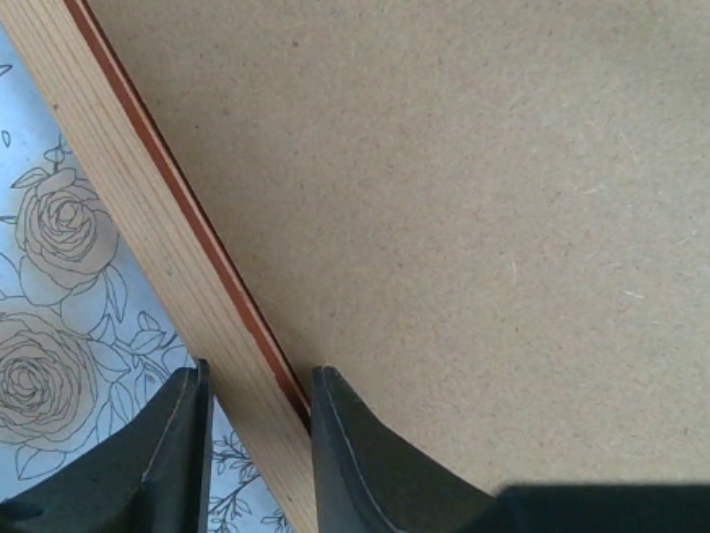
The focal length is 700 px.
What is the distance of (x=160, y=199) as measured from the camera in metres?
0.138

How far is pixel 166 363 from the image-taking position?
0.536ft

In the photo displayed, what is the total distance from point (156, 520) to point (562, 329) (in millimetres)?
98

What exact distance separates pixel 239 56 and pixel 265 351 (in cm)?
6.1

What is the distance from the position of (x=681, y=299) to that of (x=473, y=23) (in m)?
0.067

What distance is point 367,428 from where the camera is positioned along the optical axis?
105 millimetres

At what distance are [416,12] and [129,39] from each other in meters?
0.059

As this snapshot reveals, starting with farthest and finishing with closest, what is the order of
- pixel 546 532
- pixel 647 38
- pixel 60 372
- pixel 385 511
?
pixel 60 372
pixel 647 38
pixel 385 511
pixel 546 532

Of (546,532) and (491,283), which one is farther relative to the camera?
(491,283)

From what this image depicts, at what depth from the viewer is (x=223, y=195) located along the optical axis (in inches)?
5.77

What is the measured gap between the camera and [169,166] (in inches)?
5.59

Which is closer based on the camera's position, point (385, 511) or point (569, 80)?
point (385, 511)

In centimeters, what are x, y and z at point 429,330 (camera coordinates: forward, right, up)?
(15.0, 1.5, -1.4)

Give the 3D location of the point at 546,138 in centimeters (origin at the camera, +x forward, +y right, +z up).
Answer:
(14.0, 3.6, 2.4)

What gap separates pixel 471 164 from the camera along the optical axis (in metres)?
0.142

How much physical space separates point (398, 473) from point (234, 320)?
65 millimetres

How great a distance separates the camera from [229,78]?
0.465 feet

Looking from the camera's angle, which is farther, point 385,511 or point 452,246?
point 452,246

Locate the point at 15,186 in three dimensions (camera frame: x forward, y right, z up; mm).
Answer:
(158, -81, 19)

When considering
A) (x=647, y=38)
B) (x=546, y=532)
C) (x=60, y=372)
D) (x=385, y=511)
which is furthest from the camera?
(x=60, y=372)

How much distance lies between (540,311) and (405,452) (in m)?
0.062

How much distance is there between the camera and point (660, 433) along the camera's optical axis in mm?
149

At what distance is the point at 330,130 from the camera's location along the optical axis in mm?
142
